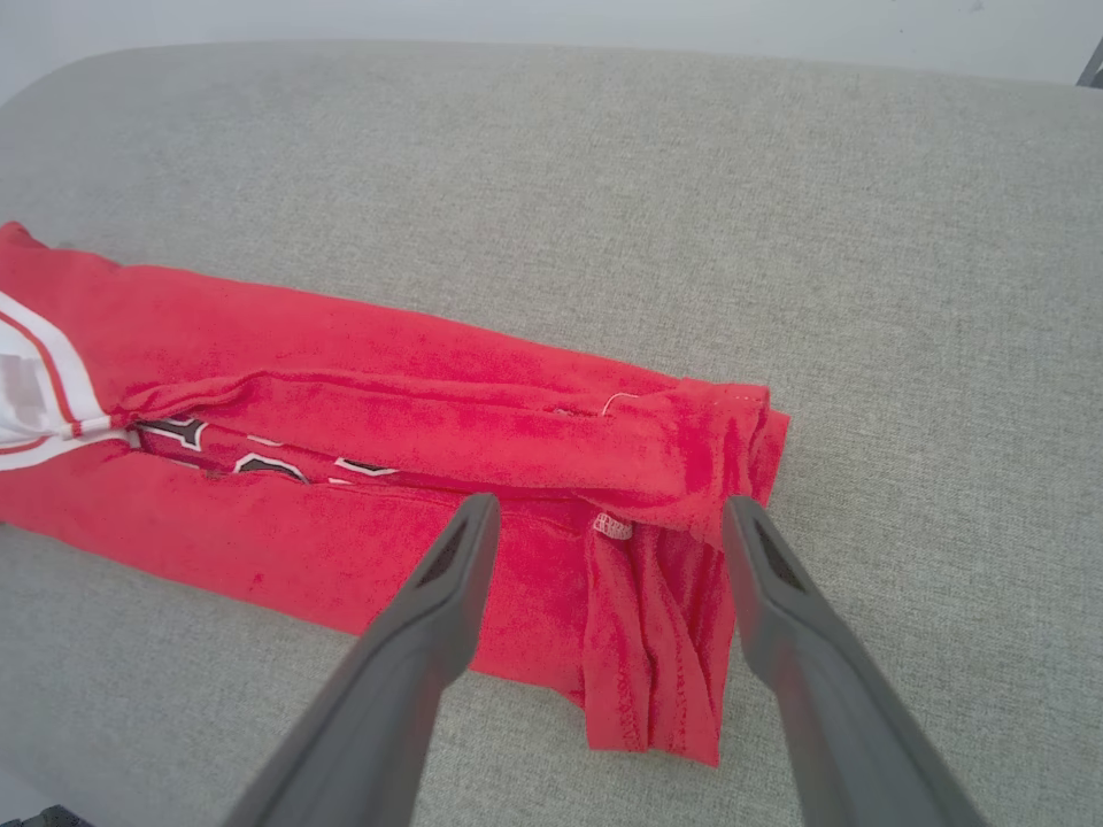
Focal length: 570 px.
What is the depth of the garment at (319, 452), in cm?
23.9
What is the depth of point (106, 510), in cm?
23.3
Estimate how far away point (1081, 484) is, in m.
0.204
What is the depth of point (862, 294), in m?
0.249
